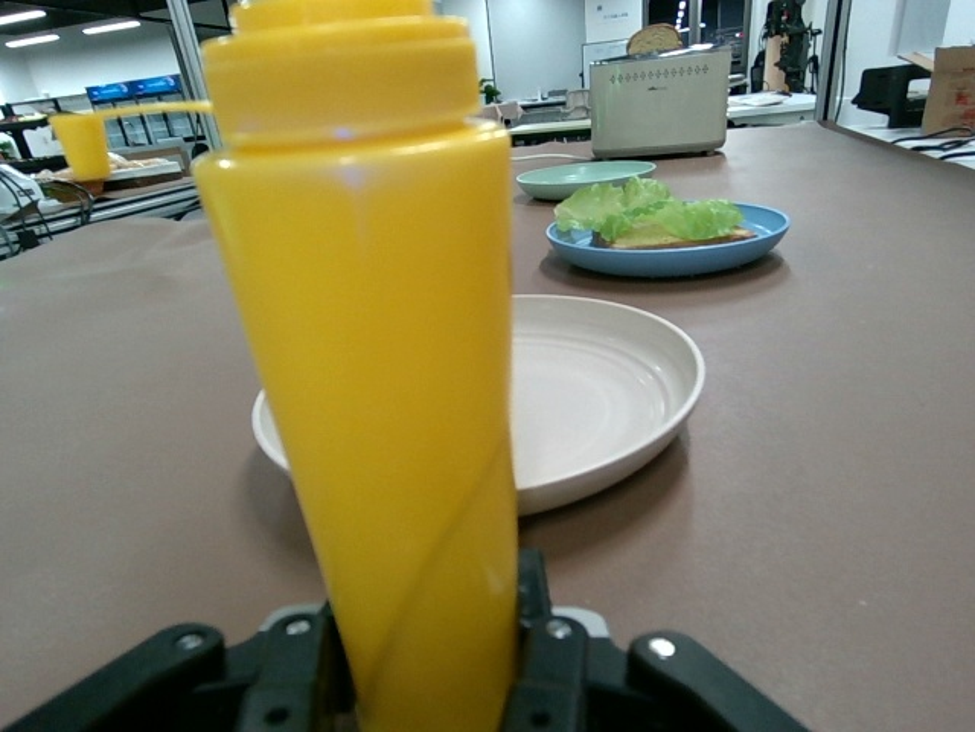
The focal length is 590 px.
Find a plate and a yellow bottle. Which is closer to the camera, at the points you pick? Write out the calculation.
Plate: at (607, 382), depth ≈ 28.5 cm
Yellow bottle: at (357, 202), depth ≈ 6.3 cm
Comparison: 6.3 < 28.5
Answer: yellow bottle
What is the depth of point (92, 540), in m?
0.223
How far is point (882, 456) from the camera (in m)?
0.221
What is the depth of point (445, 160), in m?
0.065
